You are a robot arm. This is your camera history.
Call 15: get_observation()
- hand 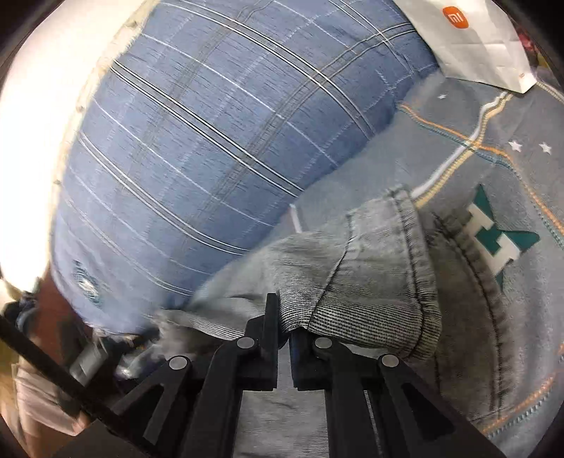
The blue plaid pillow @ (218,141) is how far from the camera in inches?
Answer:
11.6 inches
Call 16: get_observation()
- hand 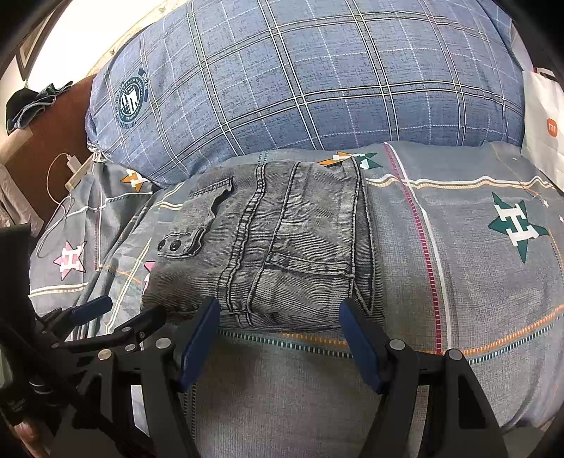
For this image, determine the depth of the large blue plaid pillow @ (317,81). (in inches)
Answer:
12.0 inches
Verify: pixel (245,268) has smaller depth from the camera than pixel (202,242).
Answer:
yep
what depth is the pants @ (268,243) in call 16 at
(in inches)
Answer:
7.3 inches
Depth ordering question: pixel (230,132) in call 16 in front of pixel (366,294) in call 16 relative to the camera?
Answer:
nope
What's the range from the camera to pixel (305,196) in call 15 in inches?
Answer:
13.3 inches
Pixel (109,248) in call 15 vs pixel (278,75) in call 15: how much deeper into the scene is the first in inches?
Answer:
5.7 inches
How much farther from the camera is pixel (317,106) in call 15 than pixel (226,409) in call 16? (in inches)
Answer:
4.8 inches
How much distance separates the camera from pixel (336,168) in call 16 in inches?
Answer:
8.6 inches
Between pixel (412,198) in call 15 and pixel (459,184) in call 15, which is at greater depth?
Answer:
pixel (412,198) in call 15
